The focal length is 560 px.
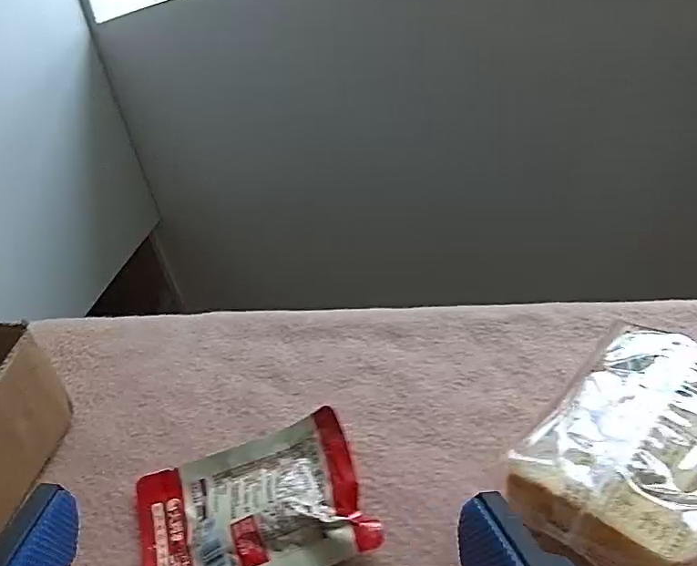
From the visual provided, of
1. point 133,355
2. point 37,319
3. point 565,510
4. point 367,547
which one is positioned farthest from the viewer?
point 37,319

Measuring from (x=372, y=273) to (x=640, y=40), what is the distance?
49.8cm

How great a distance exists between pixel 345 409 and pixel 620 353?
0.131m

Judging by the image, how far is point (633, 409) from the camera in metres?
0.188

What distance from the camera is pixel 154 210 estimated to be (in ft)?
2.639

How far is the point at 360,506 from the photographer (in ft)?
0.714

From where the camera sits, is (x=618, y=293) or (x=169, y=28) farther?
(x=618, y=293)

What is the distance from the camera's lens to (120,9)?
704 mm

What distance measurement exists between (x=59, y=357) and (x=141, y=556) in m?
0.181

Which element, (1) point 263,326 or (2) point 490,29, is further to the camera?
(2) point 490,29

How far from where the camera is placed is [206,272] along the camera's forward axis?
2.822 ft

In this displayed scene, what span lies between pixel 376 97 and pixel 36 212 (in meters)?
0.425

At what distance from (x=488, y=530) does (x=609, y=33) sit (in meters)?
0.657

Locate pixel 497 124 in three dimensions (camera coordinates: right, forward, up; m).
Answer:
(0.189, 0.666, 0.198)

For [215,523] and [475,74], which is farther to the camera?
[475,74]

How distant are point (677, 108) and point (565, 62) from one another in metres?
0.162

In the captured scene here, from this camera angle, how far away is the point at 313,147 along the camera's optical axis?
0.720 metres

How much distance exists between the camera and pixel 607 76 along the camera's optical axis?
0.604 meters

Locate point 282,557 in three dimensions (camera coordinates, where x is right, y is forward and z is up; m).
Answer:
(-0.023, 0.194, -0.103)

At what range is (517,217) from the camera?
728mm

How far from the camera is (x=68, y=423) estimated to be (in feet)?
0.922

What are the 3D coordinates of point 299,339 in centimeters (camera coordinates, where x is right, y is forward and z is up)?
(-2.8, 31.4, -3.2)

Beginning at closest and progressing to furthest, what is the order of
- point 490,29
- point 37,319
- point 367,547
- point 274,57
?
point 367,547, point 37,319, point 490,29, point 274,57
